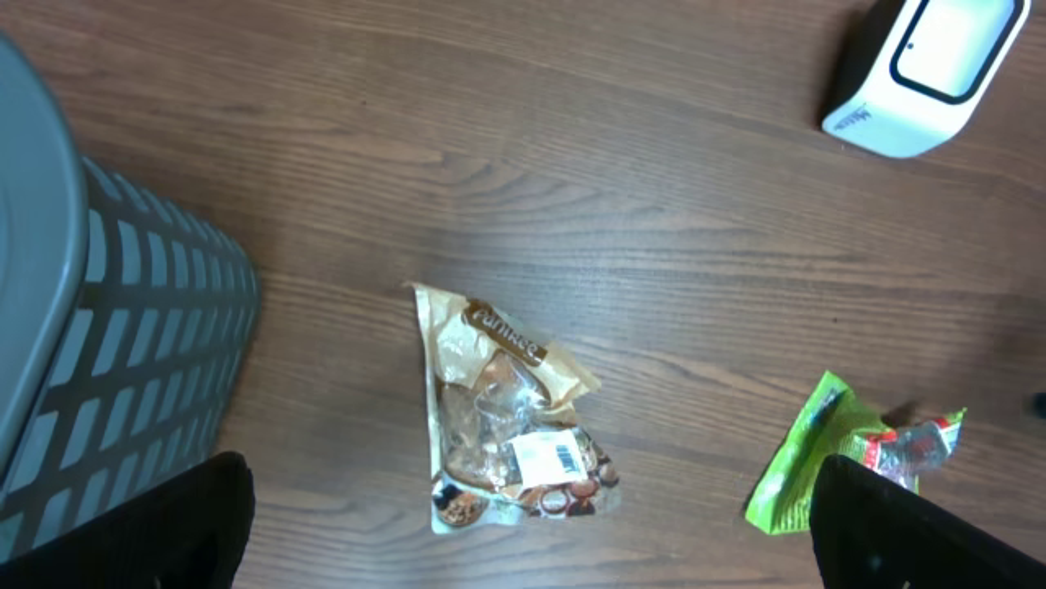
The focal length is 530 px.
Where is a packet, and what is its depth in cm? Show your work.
Pixel: (520, 467)
Edges: (509, 317), (526, 517)
Span in pixels = √((526 − 509)² + (517 − 317)²) = 201 px
Actual span ≈ 15.5 cm
Distance = focal length × actual span ÷ span in pixels = 530 × 15.5 ÷ 201 = 40.9 cm
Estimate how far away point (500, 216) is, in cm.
43.0
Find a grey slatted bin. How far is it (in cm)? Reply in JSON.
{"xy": [128, 283], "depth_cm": 20.9}
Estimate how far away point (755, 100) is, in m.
0.452
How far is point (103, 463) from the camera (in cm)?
23.4
